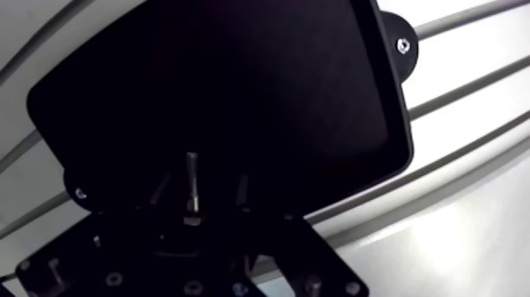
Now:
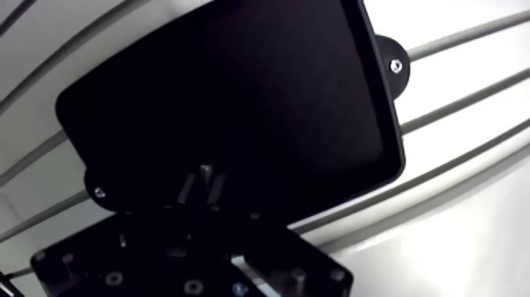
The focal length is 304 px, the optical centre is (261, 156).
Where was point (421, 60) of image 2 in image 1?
[430, 39]
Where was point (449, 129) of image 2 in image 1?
[459, 114]
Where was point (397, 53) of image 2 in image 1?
[403, 31]
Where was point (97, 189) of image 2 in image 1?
[77, 190]
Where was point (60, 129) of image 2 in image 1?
[33, 128]
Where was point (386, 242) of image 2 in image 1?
[391, 236]
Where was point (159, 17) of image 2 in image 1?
out of view
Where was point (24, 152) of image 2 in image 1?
[2, 153]
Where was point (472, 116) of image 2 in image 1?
[482, 100]
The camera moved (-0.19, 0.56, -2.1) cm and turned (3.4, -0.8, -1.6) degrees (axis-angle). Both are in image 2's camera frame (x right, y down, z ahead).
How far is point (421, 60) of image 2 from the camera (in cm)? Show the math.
Same point in image 1: (430, 39)
Lens distortion: too large to triangulate
Depth ≈ 17.8 cm
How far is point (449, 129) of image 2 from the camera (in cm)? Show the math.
Same point in image 1: (459, 114)
Lens distortion: too large to triangulate
Depth ≈ 20.1 cm
